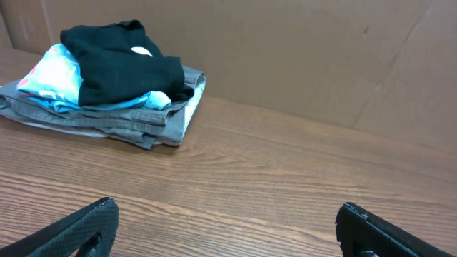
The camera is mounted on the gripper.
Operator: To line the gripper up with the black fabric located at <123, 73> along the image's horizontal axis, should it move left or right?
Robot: Left
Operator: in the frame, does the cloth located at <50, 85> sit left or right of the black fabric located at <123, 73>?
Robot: Left
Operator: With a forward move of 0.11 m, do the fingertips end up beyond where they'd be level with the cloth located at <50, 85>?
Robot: No
